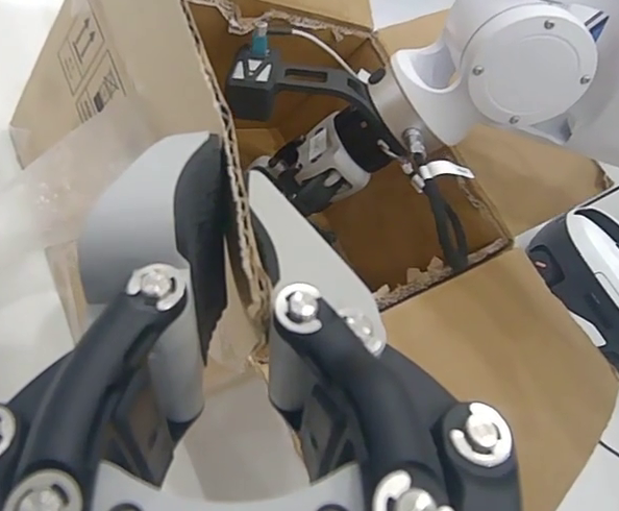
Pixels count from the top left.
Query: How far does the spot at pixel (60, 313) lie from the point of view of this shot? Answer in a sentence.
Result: The depth of the spot at pixel (60, 313) is 31 cm.
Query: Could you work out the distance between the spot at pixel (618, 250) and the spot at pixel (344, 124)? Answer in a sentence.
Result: A string stretched from the spot at pixel (618, 250) to the spot at pixel (344, 124) would measure 212 cm.
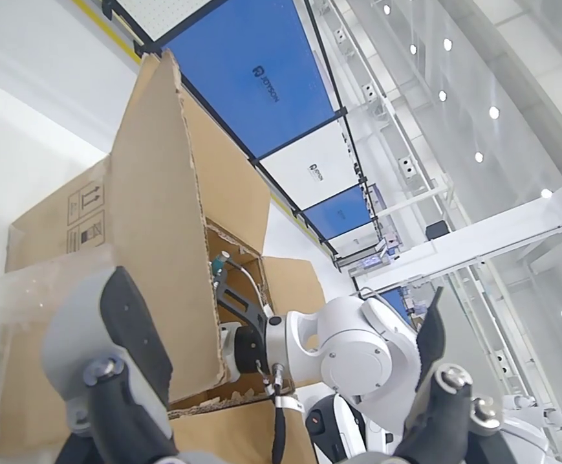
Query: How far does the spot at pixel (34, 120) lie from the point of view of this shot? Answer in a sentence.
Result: The depth of the spot at pixel (34, 120) is 42 cm.
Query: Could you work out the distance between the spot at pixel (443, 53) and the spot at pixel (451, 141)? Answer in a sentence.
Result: A string stretched from the spot at pixel (443, 53) to the spot at pixel (451, 141) would measure 161 cm.
